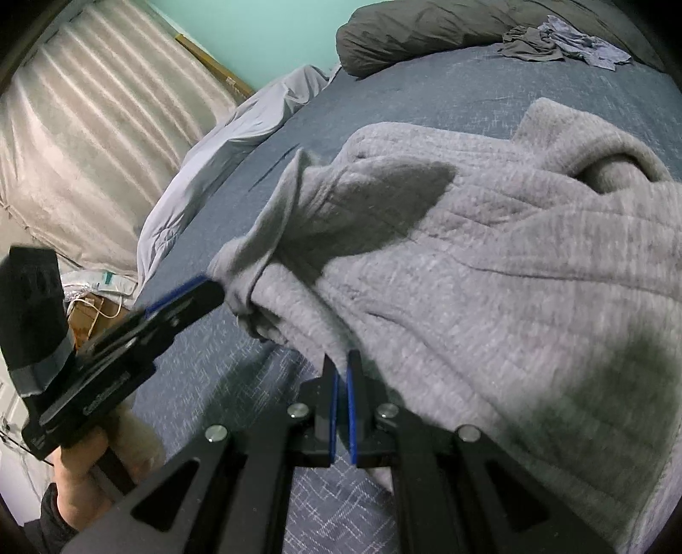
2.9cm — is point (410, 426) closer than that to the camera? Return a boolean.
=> False
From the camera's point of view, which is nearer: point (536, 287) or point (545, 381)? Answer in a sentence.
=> Pretty sure it's point (545, 381).
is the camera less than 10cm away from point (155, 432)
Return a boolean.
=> False
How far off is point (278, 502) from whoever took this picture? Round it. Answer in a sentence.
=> That's 4cm.
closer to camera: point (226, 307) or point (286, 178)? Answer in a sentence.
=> That's point (286, 178).
